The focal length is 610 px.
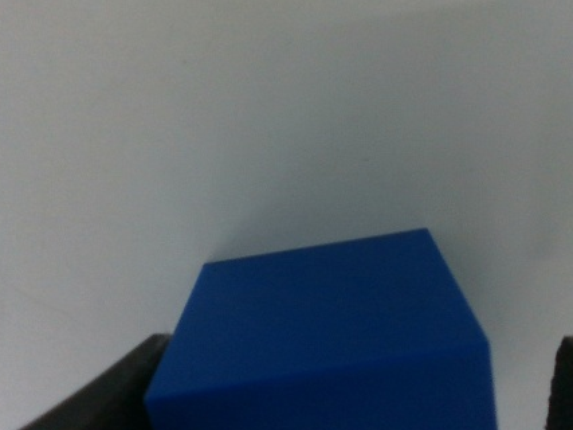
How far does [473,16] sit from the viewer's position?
5.23 inches

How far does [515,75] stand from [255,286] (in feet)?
0.248

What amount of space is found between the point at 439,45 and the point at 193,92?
0.057m

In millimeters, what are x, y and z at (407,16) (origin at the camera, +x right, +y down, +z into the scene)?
(27, -44, 134)

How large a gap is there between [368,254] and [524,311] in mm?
46

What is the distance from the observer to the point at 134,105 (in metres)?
0.145

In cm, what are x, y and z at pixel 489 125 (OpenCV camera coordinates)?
(4.7, -2.1, 13.9)

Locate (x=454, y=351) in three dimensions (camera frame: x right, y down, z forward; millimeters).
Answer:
(26, 22, 94)

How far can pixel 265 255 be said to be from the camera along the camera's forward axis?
15.1cm

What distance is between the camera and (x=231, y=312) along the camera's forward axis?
0.118 m

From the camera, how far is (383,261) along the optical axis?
0.135m

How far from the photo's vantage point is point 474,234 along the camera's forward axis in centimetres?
14.7

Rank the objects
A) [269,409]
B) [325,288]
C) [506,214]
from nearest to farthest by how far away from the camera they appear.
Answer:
1. [269,409]
2. [325,288]
3. [506,214]

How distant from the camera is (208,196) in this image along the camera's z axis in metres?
0.149

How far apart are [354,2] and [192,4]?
0.036m

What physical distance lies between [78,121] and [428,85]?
0.082 m

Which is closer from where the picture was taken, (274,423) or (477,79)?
(274,423)

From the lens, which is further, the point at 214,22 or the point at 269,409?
the point at 214,22

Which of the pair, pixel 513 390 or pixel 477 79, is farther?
pixel 513 390

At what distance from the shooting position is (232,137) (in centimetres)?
14.4

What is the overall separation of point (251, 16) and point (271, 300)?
63 mm

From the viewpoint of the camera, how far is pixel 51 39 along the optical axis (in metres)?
0.142

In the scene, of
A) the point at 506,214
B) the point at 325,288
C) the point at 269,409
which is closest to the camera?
the point at 269,409
